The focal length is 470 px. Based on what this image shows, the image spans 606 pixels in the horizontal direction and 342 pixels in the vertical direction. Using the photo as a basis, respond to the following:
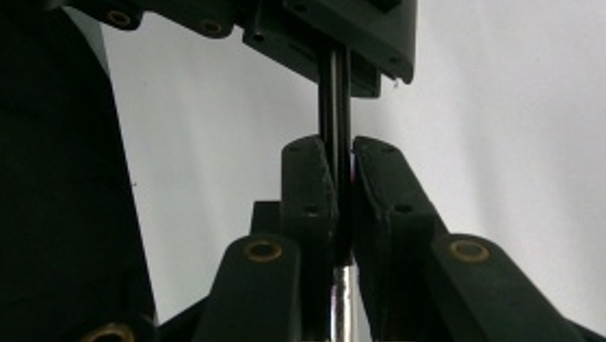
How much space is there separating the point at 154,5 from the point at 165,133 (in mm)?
102

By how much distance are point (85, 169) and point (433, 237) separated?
0.193m

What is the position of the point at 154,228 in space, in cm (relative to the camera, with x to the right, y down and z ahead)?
(-6.1, 2.4, 19.6)

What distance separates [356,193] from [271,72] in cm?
10.8

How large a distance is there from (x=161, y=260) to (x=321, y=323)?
132 mm

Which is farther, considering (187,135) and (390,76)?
(187,135)

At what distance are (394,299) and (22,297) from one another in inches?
8.05

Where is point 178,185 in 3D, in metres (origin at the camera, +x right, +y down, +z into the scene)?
(-0.051, 0.006, 0.194)

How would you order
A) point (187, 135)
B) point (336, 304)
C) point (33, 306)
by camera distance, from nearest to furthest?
point (336, 304)
point (187, 135)
point (33, 306)

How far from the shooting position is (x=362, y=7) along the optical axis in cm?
10.0

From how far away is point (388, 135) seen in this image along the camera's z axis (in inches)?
6.88

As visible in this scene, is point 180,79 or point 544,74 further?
point 180,79

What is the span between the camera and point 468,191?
0.168 metres

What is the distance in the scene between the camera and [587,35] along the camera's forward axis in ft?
0.524

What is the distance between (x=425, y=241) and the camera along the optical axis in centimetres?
7.4

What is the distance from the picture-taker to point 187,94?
19.5 centimetres

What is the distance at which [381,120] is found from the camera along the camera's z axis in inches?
6.91

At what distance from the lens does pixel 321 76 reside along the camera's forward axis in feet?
0.311

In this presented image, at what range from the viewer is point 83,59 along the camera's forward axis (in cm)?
22.7

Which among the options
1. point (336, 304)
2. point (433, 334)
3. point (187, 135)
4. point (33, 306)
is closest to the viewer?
point (433, 334)

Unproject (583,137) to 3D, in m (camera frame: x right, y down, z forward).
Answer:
(0.095, -0.012, 0.160)

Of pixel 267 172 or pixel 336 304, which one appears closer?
pixel 336 304

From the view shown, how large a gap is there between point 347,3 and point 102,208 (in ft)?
0.559
